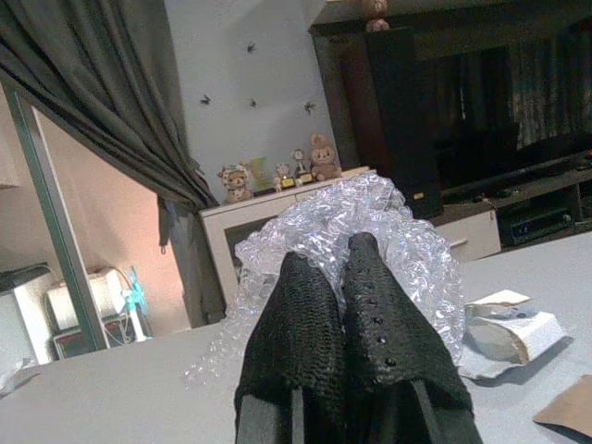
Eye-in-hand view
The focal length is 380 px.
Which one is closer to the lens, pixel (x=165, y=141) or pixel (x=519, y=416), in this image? pixel (x=519, y=416)
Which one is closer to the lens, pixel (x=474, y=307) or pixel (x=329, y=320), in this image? pixel (x=329, y=320)
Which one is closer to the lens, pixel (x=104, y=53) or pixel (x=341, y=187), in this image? pixel (x=341, y=187)
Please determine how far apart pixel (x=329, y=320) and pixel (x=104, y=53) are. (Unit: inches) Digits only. 60.5
